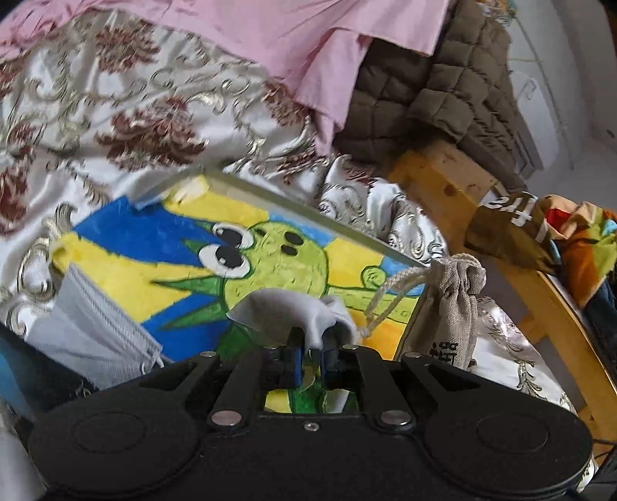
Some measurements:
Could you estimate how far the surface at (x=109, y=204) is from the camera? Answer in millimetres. About 211 millimetres from the camera.
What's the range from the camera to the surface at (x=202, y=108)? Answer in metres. It's about 0.39 metres away.
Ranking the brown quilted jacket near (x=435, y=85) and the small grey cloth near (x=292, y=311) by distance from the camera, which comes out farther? The more distant is the brown quilted jacket.
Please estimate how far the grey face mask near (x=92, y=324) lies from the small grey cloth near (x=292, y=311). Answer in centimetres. Somewhere around 12 centimetres.
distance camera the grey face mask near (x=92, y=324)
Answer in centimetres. Depth: 13 centimetres.
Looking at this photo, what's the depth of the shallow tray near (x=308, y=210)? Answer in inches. It's 14 inches away.
